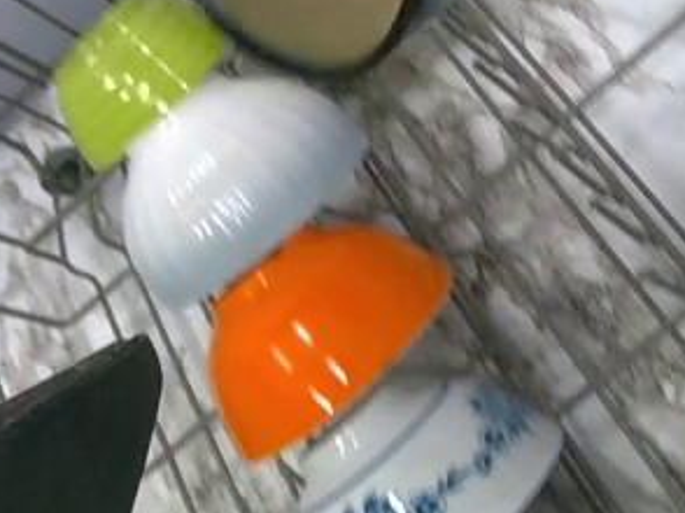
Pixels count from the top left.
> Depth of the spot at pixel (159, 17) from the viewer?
Looks like 486 mm.
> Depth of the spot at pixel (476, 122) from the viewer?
Looks like 484 mm.
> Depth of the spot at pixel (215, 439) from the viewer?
Looks like 509 mm.
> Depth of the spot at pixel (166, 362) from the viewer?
Looks like 544 mm.
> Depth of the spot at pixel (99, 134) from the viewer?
Looks like 480 mm.
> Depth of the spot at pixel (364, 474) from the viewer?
Looks like 312 mm.
